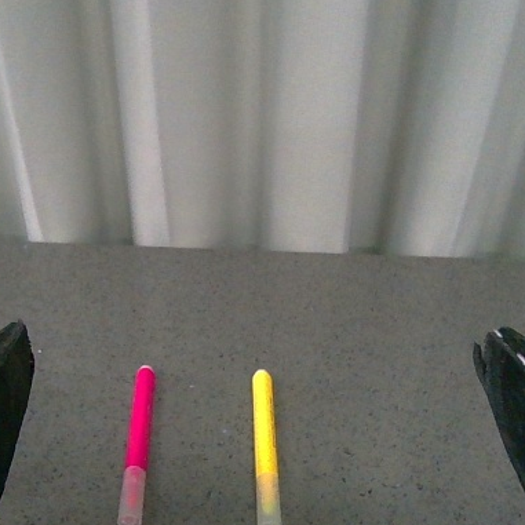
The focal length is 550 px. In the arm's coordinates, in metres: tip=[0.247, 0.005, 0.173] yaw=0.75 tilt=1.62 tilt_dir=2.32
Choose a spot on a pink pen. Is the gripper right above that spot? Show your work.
Pink pen: pixel (145, 381)
Going straight down, the gripper lands: below the image
Error right in the image: about -0.063 m
Error up in the image: about 0.267 m
Image right, in the arm's axes = (cos(yaw), sin(yaw)) = (cos(0.75), sin(0.75)) = (0.732, 0.682)
Image up, in the arm's axes = (-sin(yaw), cos(yaw)) = (-0.682, 0.732)
Move = error right * image right + error up * image up = -0.063 * (0.732, 0.682) + 0.267 * (-0.682, 0.732) = (-0.228, 0.152) m
New position = tip + move = (0.247, 0.005) + (-0.228, 0.152) = (0.019, 0.157) m
Length of the move = sqrt((-0.228)^2 + 0.152^2) = 0.274 m
Lined up (within 0.02 m)? 0.274 >= 0.02, so no
